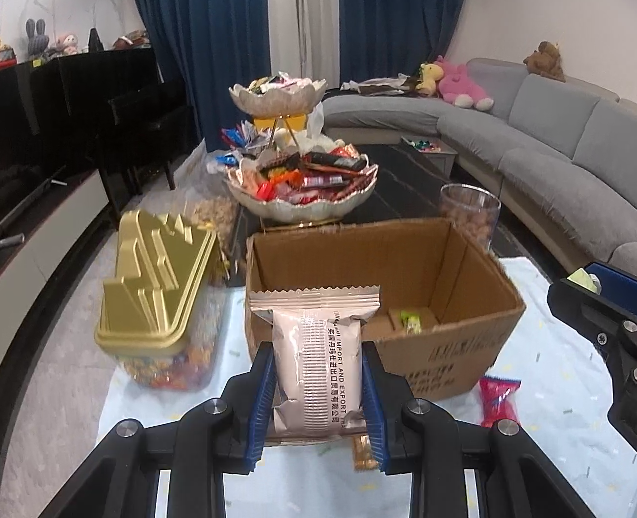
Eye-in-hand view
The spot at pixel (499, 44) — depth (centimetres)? 180.0 centimetres
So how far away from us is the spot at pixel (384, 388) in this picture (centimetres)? 8.7 centimetres
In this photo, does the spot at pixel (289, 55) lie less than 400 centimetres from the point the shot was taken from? Yes
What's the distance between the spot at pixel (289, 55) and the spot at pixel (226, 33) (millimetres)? 571 millimetres
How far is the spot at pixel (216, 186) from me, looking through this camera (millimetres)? 565 millimetres
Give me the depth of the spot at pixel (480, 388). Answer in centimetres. 30.9 centimetres
